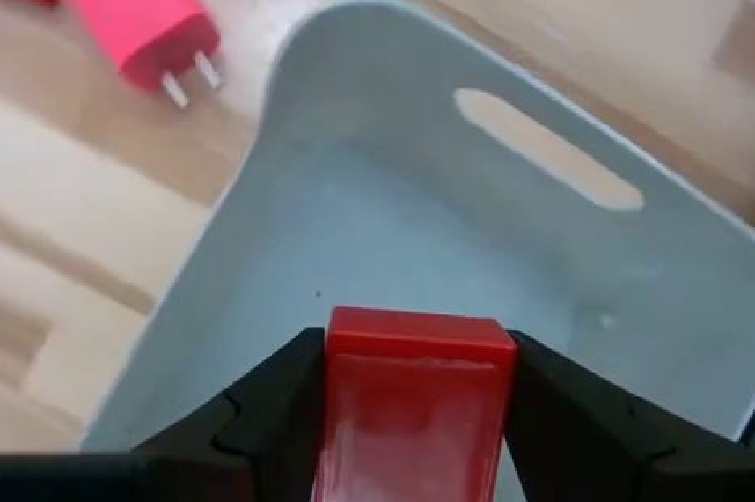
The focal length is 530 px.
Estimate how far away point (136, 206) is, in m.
0.183
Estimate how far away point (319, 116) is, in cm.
18.8
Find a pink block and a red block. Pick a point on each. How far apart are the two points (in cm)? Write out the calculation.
Pink block: pixel (161, 36), depth: about 15.3 cm
Red block: pixel (419, 404), depth: about 9.0 cm
Difference across the image: about 11.4 cm
Depth difference = 15.3 - 9.0 = 6.3 cm
Distance = sqrt(difference across the image^2 + depth difference^2) = sqrt(11.4^2 + 6.3^2) = 13.0 cm
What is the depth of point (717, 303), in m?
0.138
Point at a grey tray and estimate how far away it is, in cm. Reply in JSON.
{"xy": [604, 293], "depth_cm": 19.0}
